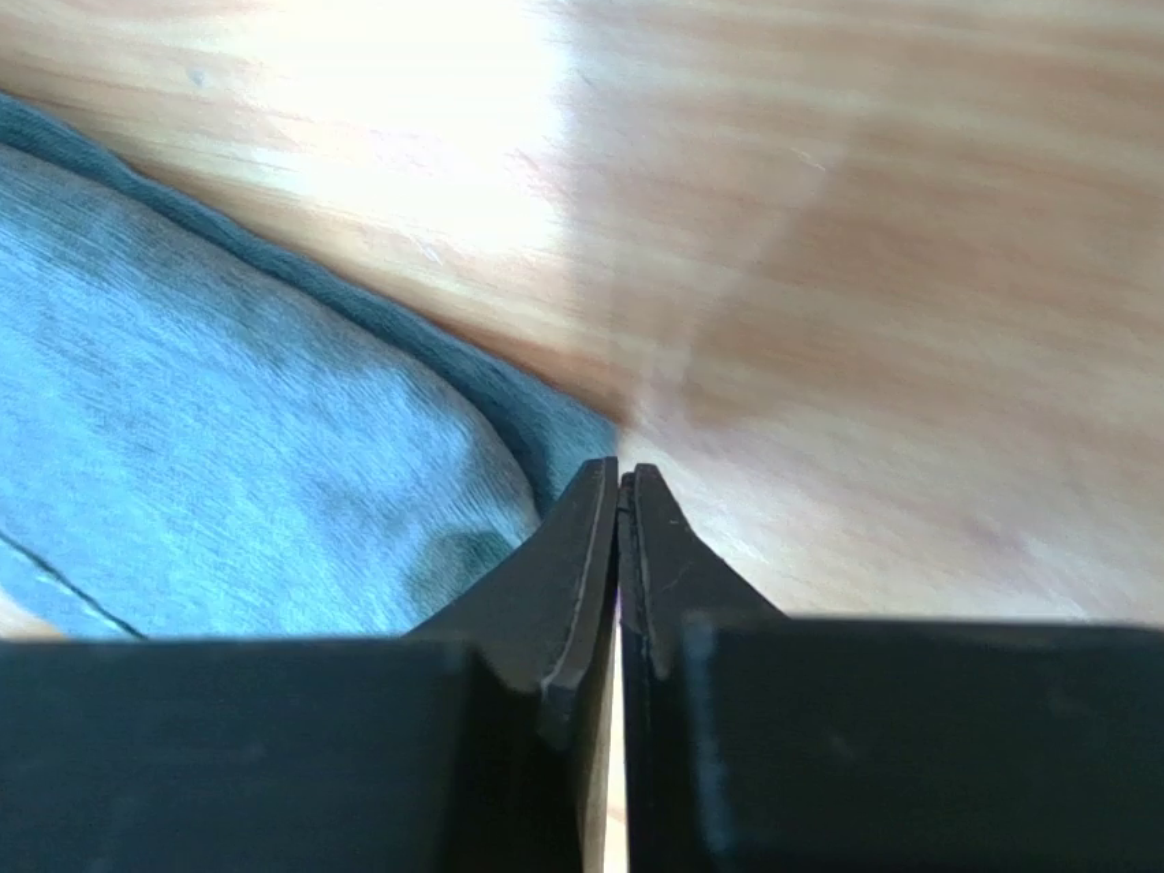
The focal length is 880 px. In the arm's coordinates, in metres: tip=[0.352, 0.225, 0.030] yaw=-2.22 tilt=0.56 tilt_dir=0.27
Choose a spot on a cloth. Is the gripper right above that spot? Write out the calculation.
Cloth: at (219, 454)
Spot straight below the gripper: (649, 436)
Offset right in the image ≈ -0.108 m
Offset up in the image ≈ -0.030 m
Image right, in the arm's axes = (cos(yaw), sin(yaw)) = (cos(-2.22), sin(-2.22)) = (-0.605, -0.797)
Image up, in the arm's axes = (-sin(yaw), cos(yaw)) = (0.797, -0.605)
Move = offset right · image right + offset up · image up = -0.108 · (-0.605, -0.797) + (-0.030) · (0.797, -0.605) = (0.041, 0.104) m
Goal = tip + move = (0.352, 0.225) + (0.041, 0.104) = (0.393, 0.329) m
Distance to move = √(0.041² + 0.104²) = 0.112 m
Lined up (within 0.02 m)? 0.112 ≥ 0.02, so no
